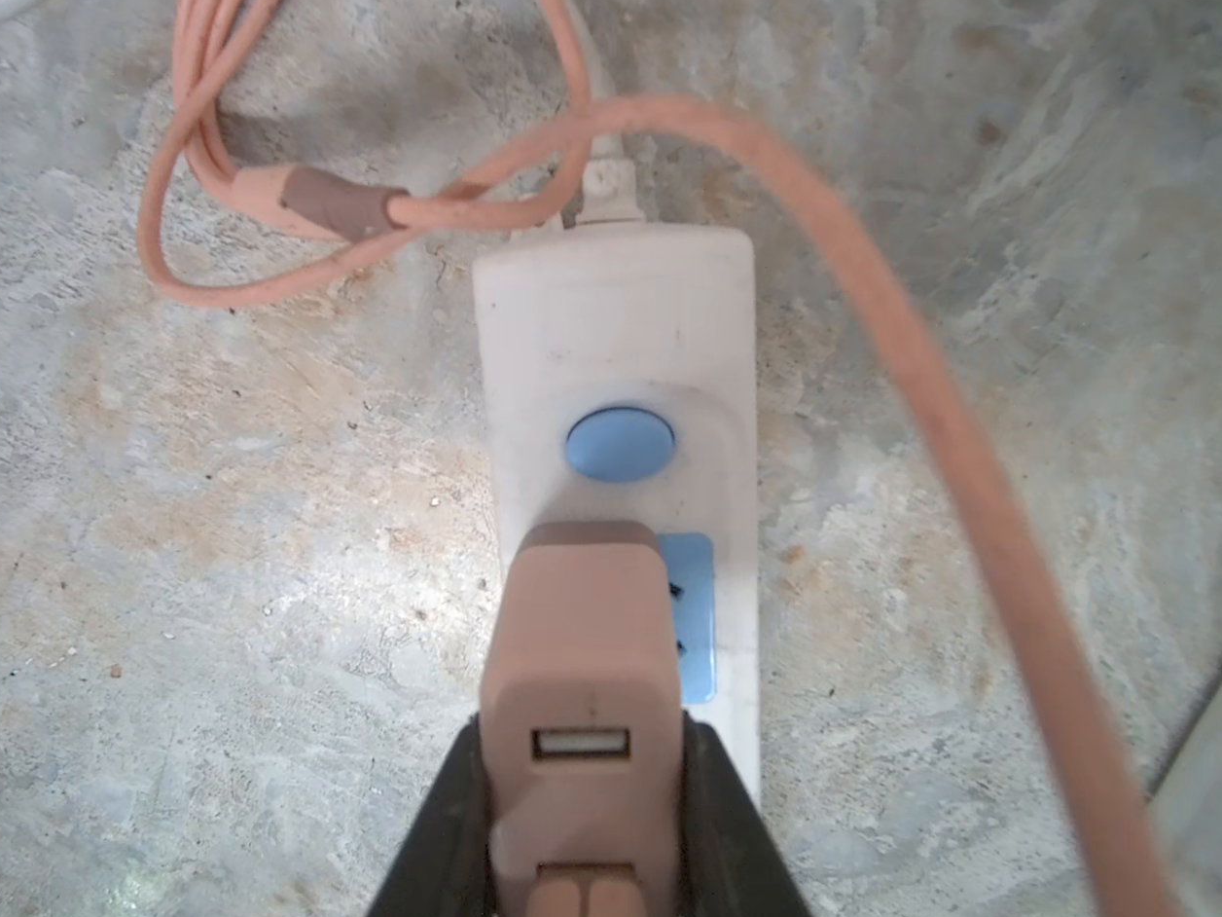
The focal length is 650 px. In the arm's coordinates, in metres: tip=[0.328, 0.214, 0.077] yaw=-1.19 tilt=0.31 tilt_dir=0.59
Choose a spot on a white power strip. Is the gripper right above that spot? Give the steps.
White power strip: at (615, 327)
Where the gripper would land: (599, 755)
Gap right in the picture ≈ 0.000 m
Gap up in the picture ≈ 0.056 m
Picture right, in the arm's axes = (cos(yaw), sin(yaw)) = (cos(-1.19), sin(-1.19)) = (0.372, -0.928)
Picture up, in the arm's axes = (-sin(yaw), cos(yaw)) = (0.928, 0.372)
Move = gap right × picture right + gap up × picture up = 0.000 × (0.372, -0.928) + 0.056 × (0.928, 0.372) = (0.052, 0.021) m
Goal = tip + move = (0.328, 0.214) + (0.052, 0.021) = (0.380, 0.235) m
Distance to move = √(0.052² + 0.021²) = 0.056 m
Lined up (within 0.02 m)? 0.056 ≥ 0.02, so no
